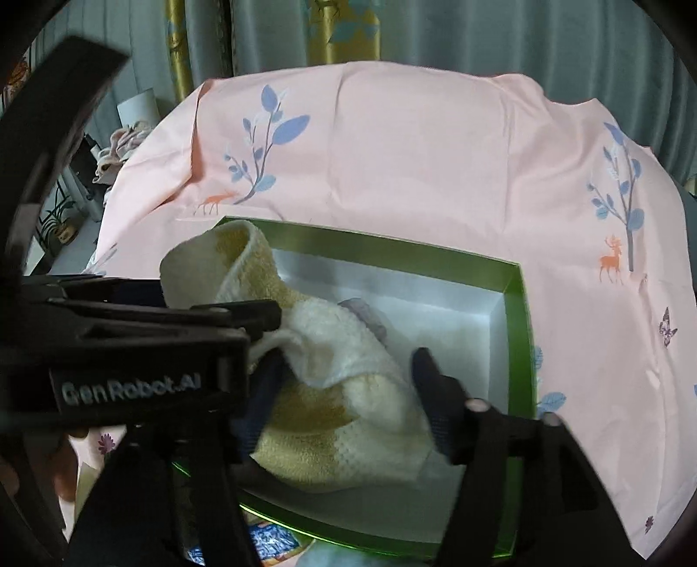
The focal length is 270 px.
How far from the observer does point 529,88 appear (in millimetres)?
258

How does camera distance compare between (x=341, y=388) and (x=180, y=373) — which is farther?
(x=341, y=388)

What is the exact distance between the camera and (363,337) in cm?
13.3

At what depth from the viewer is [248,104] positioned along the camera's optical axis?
35.0 cm

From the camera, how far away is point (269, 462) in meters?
0.12

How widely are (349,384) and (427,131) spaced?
1.103ft

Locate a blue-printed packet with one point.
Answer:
(270, 542)

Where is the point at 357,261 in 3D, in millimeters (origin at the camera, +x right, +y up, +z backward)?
(6, 21, -233)

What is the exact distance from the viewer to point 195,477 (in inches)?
1.74

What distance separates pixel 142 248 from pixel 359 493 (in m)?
0.42

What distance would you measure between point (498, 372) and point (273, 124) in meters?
0.44

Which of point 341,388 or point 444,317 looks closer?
point 341,388

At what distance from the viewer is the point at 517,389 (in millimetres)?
140

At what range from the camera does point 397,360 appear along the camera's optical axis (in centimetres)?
21.4

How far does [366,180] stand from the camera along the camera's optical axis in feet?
1.16

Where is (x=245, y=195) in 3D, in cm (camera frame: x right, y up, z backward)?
(-17.2, 14.6, -39.6)

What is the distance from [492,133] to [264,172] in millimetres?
357
